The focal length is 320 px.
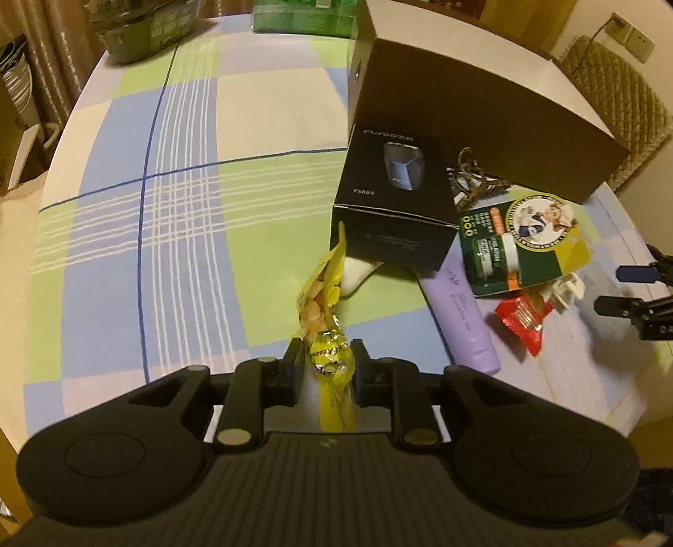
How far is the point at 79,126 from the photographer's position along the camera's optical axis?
26.4 centimetres

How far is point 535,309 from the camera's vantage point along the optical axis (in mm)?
217

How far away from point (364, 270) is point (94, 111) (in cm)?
38.6

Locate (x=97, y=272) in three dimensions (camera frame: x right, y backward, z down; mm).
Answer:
(-187, -199, 0)

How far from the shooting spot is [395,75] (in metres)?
0.23

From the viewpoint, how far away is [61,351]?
165 millimetres

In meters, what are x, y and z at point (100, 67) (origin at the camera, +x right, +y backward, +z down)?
(-0.381, -0.326, -0.334)

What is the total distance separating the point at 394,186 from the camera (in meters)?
0.21

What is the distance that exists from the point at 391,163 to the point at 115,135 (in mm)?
295

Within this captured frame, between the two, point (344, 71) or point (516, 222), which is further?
point (344, 71)

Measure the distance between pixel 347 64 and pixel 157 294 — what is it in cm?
39.4

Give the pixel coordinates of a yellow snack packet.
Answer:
[330, 360]

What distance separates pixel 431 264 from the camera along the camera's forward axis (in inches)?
8.50

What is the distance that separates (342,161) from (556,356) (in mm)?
274

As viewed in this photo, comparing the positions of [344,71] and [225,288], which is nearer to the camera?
[225,288]

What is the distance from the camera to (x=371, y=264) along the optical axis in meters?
0.23

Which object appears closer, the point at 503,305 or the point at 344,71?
the point at 503,305

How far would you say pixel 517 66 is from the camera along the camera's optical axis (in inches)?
15.26
